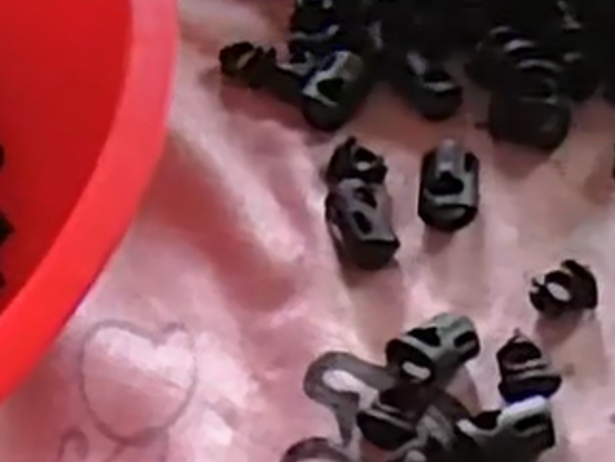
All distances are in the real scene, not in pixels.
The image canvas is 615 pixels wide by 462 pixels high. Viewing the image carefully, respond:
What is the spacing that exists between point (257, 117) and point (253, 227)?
37mm

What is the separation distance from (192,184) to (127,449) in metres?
0.074

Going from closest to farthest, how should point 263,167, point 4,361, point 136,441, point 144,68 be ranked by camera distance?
point 4,361
point 144,68
point 136,441
point 263,167

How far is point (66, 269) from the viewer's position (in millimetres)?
224

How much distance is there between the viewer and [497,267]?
313 mm

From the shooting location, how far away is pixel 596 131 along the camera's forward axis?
1.106 ft

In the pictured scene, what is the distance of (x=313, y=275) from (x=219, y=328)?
25 millimetres

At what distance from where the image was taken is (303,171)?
0.326 meters

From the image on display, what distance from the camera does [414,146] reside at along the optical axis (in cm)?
33.3

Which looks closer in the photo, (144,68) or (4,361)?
(4,361)

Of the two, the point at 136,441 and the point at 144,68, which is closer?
the point at 144,68

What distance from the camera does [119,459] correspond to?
0.278m

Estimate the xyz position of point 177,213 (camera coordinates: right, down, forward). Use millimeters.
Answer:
(-32, -4, 321)

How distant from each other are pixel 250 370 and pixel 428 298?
4.5cm

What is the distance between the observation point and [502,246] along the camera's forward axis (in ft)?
1.040

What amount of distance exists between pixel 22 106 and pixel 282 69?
71 millimetres

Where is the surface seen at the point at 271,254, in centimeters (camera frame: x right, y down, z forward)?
(-0.9, 0.5, 31.1)

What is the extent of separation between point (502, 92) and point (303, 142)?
0.167ft

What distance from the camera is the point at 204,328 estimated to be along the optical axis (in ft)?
0.986

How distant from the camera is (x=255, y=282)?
0.308 m

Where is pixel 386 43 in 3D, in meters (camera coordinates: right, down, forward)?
(0.020, -0.049, 0.345)

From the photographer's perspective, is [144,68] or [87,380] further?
[87,380]

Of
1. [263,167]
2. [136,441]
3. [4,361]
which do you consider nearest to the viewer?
[4,361]
